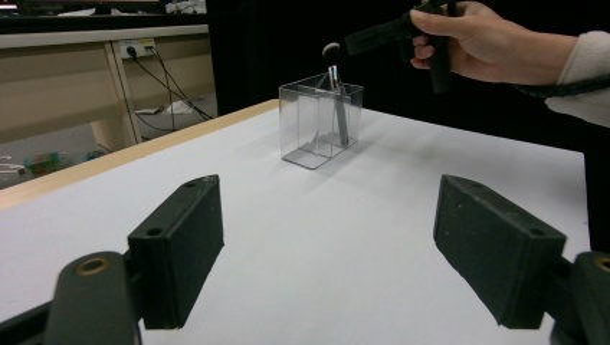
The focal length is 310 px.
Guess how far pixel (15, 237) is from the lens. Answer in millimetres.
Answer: 286 millimetres
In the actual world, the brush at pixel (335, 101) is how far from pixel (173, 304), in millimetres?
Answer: 358 millimetres
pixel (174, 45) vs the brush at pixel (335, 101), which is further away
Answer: Pixel (174, 45)
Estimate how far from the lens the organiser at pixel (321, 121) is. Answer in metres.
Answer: 0.389 metres
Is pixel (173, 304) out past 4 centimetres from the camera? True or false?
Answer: True
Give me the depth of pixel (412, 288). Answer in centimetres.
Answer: 24.6 centimetres
